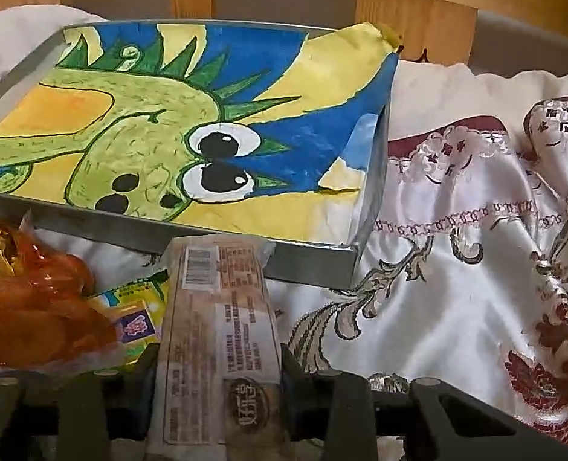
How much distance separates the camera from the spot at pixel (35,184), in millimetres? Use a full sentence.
The distance between the lens and the spot at pixel (35,184) is 312 millimetres.
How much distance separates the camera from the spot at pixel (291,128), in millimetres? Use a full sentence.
The distance between the lens and the spot at pixel (291,128) is 342 millimetres.
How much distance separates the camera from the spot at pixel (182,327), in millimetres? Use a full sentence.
The distance between the lens and the spot at pixel (182,327) is 128 millimetres.
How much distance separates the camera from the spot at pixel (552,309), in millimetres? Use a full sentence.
The distance between the lens and the spot at pixel (552,309) is 189 millimetres.
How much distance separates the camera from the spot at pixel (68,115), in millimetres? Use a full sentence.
The distance between the lens and the spot at pixel (68,115) is 371 millimetres.
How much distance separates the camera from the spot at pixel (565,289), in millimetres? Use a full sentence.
The distance between the lens and the spot at pixel (565,289) is 199 millimetres.
